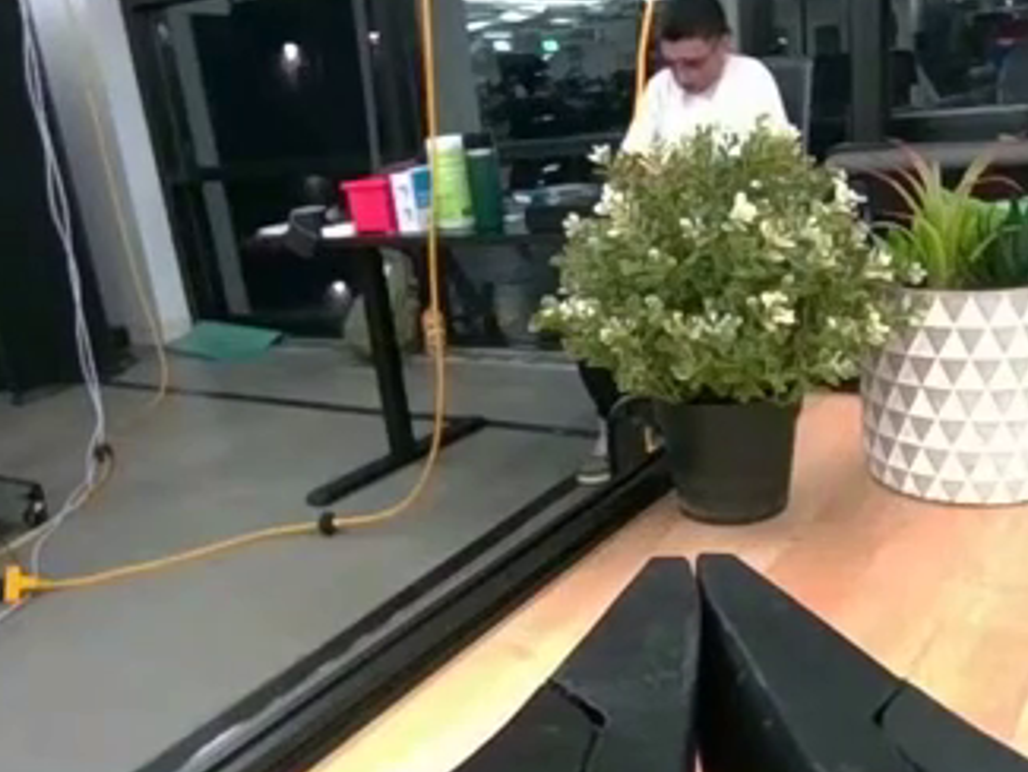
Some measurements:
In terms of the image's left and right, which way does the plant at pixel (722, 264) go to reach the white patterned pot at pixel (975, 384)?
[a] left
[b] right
[b] right
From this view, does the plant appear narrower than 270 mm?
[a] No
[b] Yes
[b] Yes
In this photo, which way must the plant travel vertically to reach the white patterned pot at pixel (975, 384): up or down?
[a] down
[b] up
[a] down
